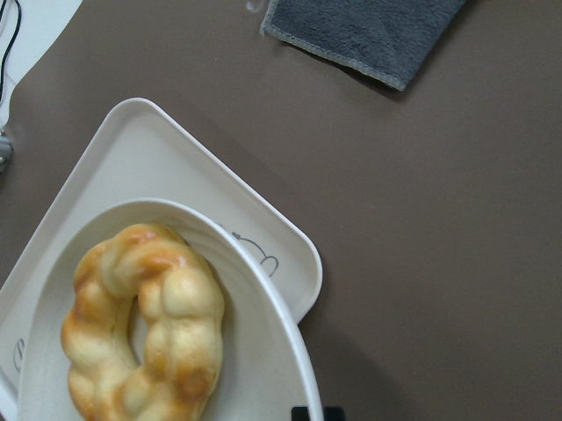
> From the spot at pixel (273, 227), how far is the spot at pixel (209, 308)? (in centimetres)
13.4 centimetres
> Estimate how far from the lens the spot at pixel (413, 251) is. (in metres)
0.268 metres
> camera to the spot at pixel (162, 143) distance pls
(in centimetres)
33.8 centimetres
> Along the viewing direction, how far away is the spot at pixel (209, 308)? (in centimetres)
17.2 centimetres
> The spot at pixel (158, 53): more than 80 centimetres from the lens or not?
Nope
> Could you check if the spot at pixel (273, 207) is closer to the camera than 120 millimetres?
Nope
